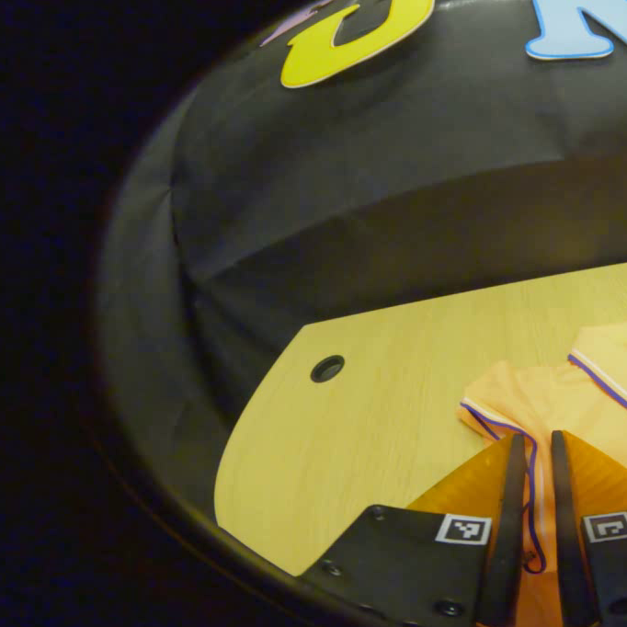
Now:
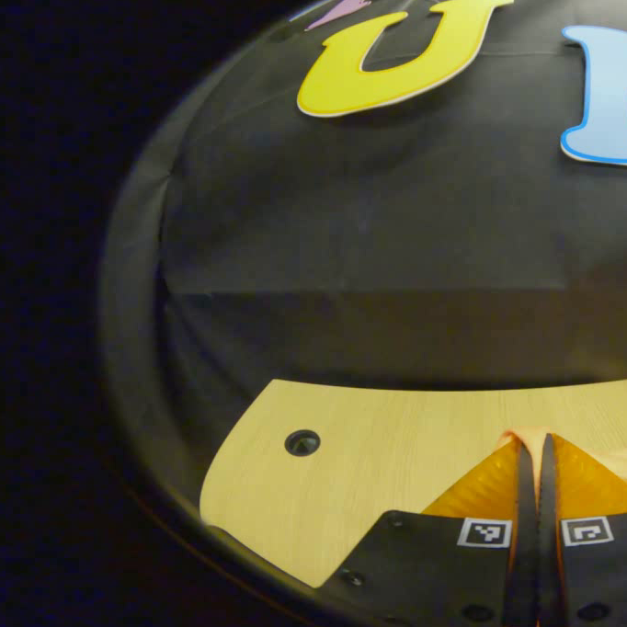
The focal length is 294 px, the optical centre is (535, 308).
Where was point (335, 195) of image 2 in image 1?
[334, 134]
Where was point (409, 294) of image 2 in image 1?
[416, 197]
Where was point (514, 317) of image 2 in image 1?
[520, 200]
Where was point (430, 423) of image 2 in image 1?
[454, 319]
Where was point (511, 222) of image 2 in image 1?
[496, 115]
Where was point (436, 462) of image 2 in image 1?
[459, 351]
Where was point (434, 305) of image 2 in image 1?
[441, 202]
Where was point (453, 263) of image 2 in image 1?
[451, 159]
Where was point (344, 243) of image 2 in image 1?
[349, 169]
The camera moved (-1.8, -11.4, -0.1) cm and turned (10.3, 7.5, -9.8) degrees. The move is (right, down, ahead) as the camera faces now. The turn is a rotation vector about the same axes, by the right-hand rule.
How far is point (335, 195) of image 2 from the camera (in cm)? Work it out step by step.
Match in image 1: (334, 134)
Lens distortion: too large to triangulate
Depth by eye ≈ 28.1 cm
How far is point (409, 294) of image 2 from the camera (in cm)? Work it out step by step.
Match in image 1: (416, 197)
Lens distortion: too large to triangulate
Depth by eye ≈ 34.8 cm
